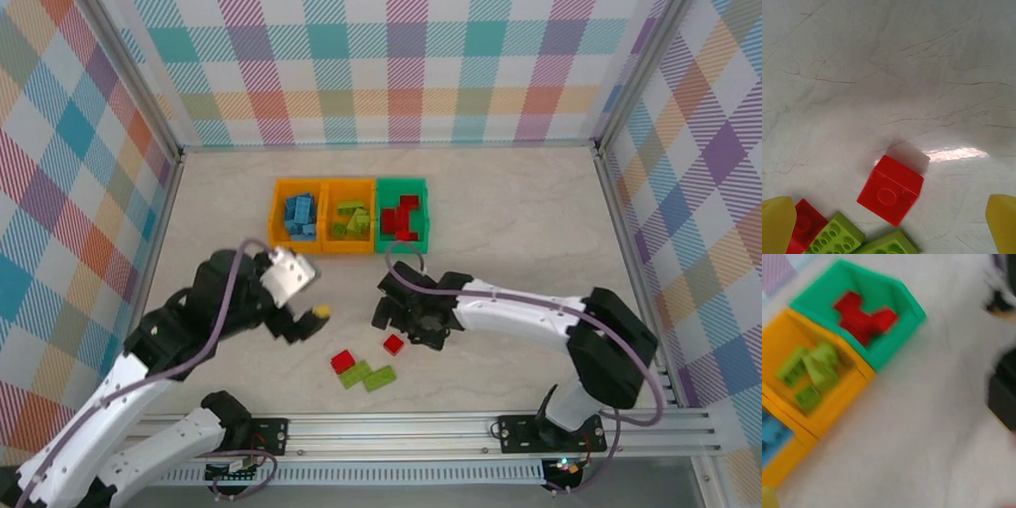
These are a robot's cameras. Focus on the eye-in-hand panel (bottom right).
In this image, the bins near [902, 333] sits on the gripper's left.
Along where the gripper points, the separation between its tips and the bins near [902, 333] is 34.3 cm.
